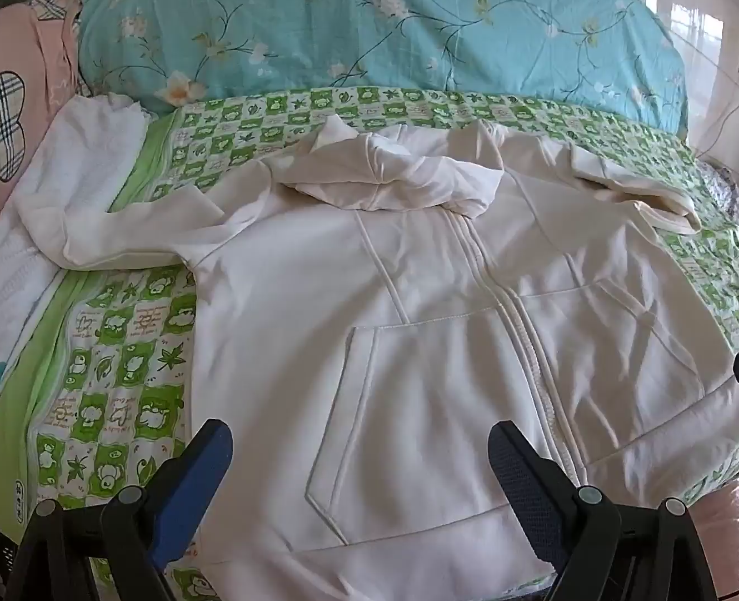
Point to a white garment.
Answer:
[6, 298]

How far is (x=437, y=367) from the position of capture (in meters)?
0.245

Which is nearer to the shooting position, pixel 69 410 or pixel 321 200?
pixel 69 410

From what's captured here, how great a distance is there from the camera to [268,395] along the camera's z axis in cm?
22.9

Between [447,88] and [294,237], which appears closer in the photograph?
[294,237]

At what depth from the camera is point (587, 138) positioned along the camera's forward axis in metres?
0.512

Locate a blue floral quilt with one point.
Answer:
(395, 27)

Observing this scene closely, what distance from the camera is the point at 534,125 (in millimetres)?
515

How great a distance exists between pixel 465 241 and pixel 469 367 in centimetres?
15.3

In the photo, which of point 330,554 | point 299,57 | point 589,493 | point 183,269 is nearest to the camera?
point 589,493

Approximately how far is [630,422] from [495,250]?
0.216 metres

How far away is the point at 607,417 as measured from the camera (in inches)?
8.15

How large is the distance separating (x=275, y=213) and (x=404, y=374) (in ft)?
0.728

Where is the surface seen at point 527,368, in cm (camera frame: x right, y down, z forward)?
(12.3, 5.1, 24.3)

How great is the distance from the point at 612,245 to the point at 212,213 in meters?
0.444

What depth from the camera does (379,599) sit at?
0.480 feet

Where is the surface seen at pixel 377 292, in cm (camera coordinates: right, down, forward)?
(0.6, -0.7, 29.5)

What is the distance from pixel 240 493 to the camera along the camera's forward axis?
18.4cm

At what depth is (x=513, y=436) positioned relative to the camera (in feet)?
0.309

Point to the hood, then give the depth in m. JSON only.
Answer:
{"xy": [383, 178], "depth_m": 0.317}
